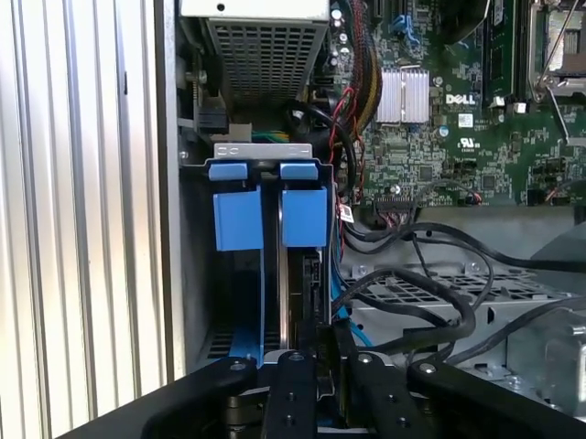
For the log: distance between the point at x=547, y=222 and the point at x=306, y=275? 28.4 cm
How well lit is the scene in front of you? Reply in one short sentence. It is lit well enough to see most parts, though some recesses are dark.
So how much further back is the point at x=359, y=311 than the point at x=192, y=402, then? 14.2 cm
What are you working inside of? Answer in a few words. An open desktop computer case
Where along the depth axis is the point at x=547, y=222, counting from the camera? 33.5 cm
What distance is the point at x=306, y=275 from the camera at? 17.3 cm
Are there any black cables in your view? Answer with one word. Yes
